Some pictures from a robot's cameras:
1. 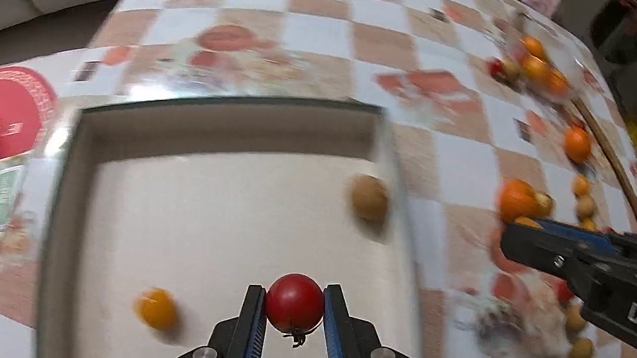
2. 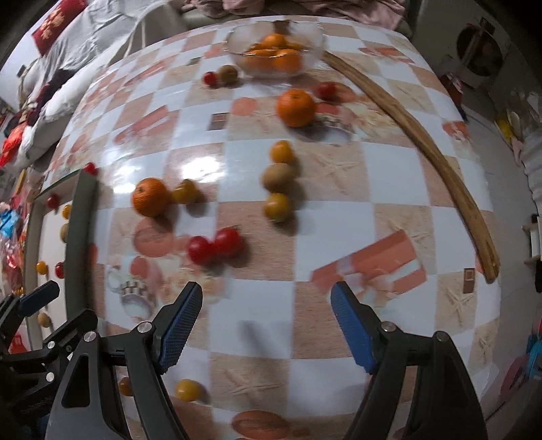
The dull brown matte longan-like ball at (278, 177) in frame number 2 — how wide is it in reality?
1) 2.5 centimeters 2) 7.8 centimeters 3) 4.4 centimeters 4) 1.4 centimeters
1
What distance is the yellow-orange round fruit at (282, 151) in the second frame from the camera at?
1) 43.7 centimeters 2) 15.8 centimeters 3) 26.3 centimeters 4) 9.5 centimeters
2
